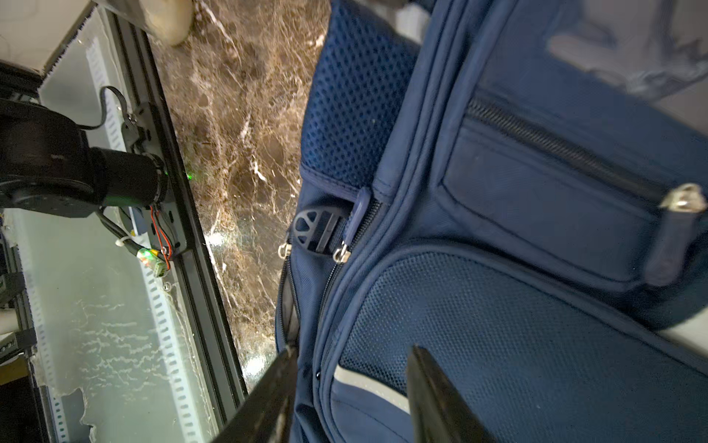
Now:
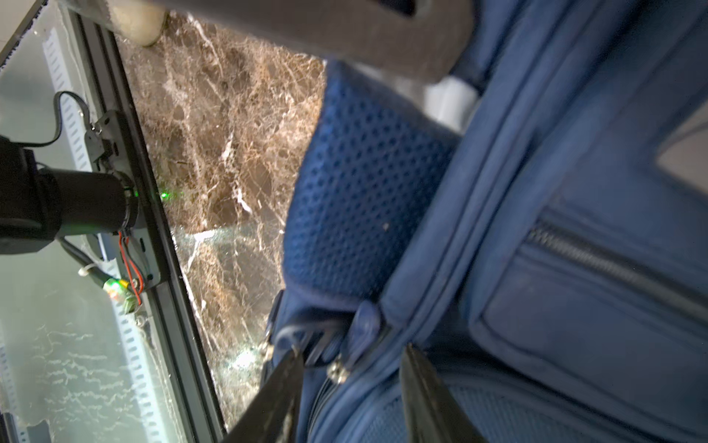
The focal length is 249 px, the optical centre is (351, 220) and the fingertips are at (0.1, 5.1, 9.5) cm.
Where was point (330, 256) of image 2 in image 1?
[334, 144]
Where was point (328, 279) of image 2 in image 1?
[333, 165]
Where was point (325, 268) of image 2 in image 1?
[331, 155]
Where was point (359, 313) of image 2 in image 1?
[358, 198]
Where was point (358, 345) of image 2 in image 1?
[356, 219]
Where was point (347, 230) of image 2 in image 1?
[346, 120]
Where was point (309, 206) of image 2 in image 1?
[320, 98]
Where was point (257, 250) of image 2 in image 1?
[271, 214]
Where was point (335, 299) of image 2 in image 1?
[339, 186]
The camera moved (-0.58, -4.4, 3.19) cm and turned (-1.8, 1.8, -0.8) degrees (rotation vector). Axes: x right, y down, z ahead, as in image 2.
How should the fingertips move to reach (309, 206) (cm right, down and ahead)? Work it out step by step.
Same point in image 1: (320, 98)
Lens distortion: small, but non-square pixels can throw off triangulation
Estimated depth ≈ 7.5 cm
Right of the camera = (x - centre x) · depth / focal length = (309 - 351) · 7.5 / 249 = -1.3 cm
Down from the camera = (y - centre y) · depth / focal length = (206 - 220) · 7.5 / 249 = -0.4 cm
From the fingertips = (right, down, depth) - fingertips = (-1.3, -0.4, 7.5) - (0.1, 5.1, 9.5) = (-1.4, -5.5, -2.0) cm
If I closed now, would that point be between the fingertips? no
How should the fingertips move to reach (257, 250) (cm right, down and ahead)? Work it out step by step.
Same point in image 1: (271, 214)
Lens distortion: small
With the camera's turn undone = (271, 214) rotated by (1.8, -1.8, 0.8) degrees = (262, 205)
Disparity in y = 205 - 250 = -45 px
Pixels from centre = 205 - 220 = -15 px
Depth = (focal length · move down - pixels from centre · move ahead) / disparity = (249 · (-4.4) - (-15) · 3.19) / (-45) = (-1095.6 - (-47.85)) / (-45) = -1047.75 / (-45) = 23.3 cm
Right of the camera ≈ -8.8 cm
Down from the camera ≈ 2.6 cm
From the fingertips = (right, down, depth) - fingertips = (-8.8, 2.6, 23.3) - (0.1, 5.1, 9.5) = (-8.9, -2.5, 13.8) cm
If I closed now, would that point be between the fingertips? no
